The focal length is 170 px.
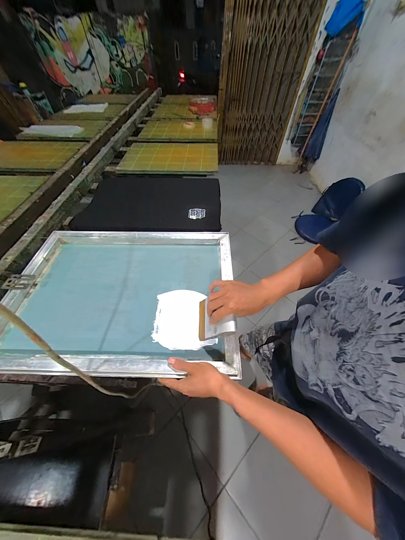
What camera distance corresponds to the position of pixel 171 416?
1114 mm

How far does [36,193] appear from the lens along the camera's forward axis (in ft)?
2.559

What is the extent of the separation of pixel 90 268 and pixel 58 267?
106 millimetres

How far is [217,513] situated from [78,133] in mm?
2401

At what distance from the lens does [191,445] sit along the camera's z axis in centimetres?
103.3

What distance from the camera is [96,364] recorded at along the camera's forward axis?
40.2 centimetres

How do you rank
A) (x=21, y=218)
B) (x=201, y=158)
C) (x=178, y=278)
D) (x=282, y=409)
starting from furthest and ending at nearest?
(x=201, y=158) > (x=21, y=218) > (x=178, y=278) > (x=282, y=409)

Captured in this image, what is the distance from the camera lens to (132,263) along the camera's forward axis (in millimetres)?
604

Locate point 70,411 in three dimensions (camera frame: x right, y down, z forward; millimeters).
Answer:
(-829, 888, 1095)

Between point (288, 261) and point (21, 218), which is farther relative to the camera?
point (288, 261)

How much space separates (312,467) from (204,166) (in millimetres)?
1283

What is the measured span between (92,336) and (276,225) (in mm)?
2175

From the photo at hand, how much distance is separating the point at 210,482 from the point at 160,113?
2635 mm

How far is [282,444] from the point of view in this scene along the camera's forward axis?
0.273m

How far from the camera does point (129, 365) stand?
40.0cm

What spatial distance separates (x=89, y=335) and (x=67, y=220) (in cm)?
55.4

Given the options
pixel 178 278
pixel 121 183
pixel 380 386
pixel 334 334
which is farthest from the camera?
pixel 121 183

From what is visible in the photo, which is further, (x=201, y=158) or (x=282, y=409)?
(x=201, y=158)

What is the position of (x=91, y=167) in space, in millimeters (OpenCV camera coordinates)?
(-589, -542, 923)

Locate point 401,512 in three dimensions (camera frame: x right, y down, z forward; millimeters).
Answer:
(206, 252, 181)

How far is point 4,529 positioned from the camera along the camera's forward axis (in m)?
0.288

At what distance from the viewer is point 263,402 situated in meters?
0.316

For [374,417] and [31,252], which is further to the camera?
[31,252]
